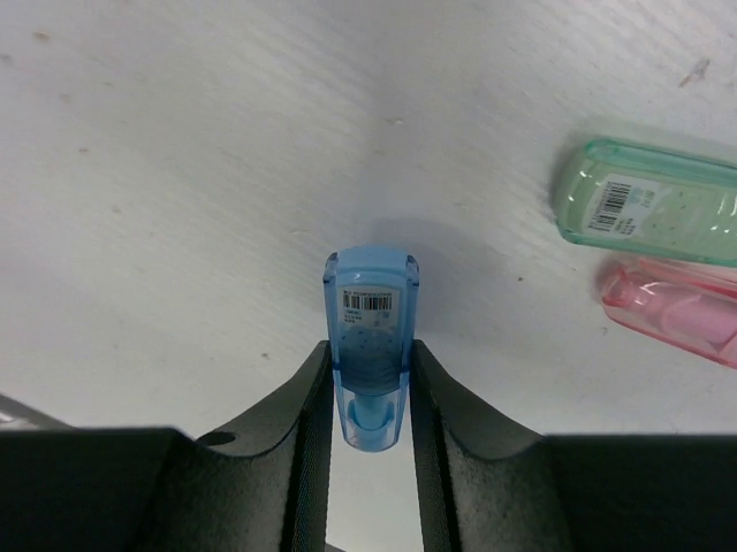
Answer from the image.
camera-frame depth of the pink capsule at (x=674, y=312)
About 127 mm
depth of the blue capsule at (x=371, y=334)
About 128 mm
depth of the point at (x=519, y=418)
About 176 mm
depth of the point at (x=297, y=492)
About 67 mm
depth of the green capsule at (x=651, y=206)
About 109 mm
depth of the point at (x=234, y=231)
About 149 mm
